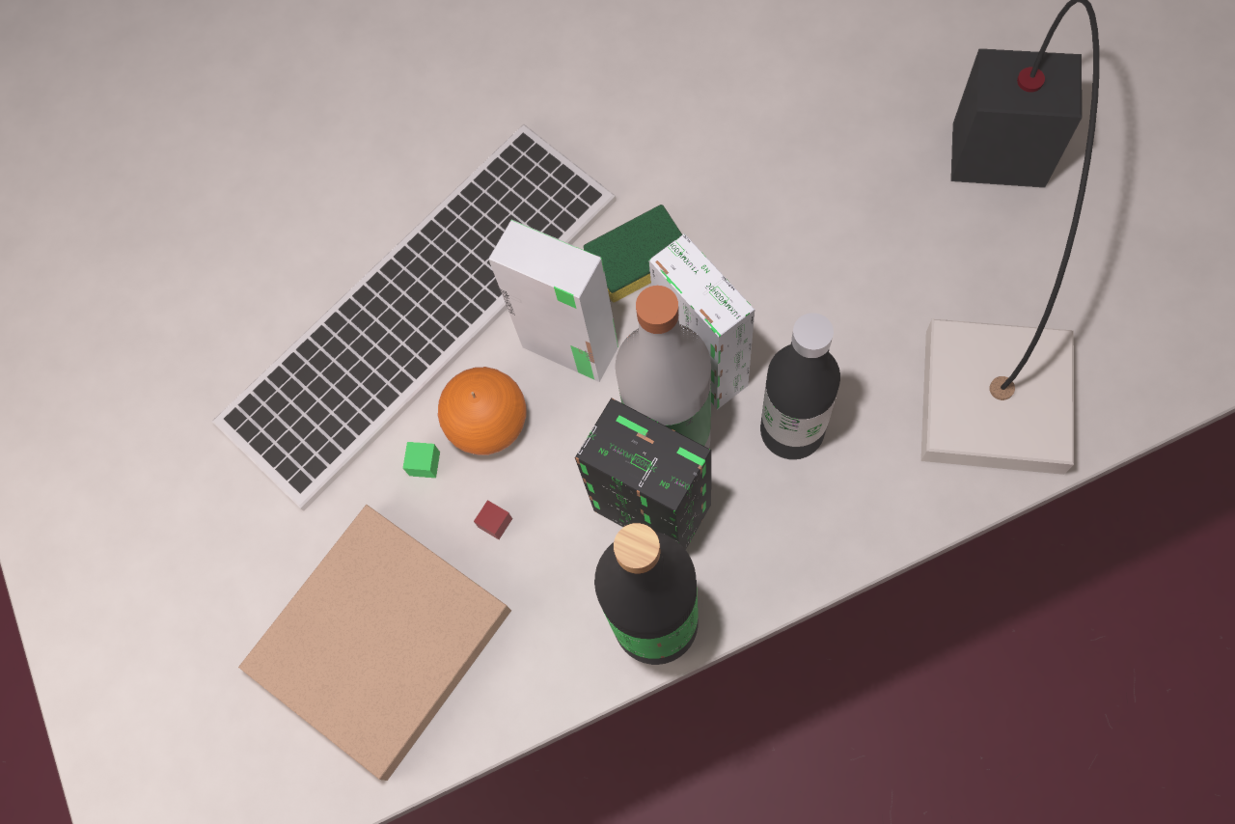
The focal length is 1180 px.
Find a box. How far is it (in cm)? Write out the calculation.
Location: (375, 642)
Edge pixels: (312, 725), (436, 555)
Size in the image = sqrt((436 - 312)^2 + (725 - 555)^2) = 210 px
True size: about 17.9 cm
Distance from the camera = focal length * true size / size in the image = 1180 * 17.9 / 210 = 100.6 cm
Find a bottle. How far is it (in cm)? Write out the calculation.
Location: (801, 390)
Edge pixels: (766, 381), (836, 391)
Size in the image = sqrt((836 - 766)^2 + (391 - 381)^2) = 71 px
True size: about 5.7 cm
Distance from the camera = focal length * true size / size in the image = 1180 * 5.7 / 71 = 94.7 cm
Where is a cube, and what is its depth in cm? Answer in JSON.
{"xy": [493, 519], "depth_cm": 106.9}
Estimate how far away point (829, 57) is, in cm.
123.4
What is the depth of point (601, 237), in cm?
115.1
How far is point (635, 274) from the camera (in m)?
1.14
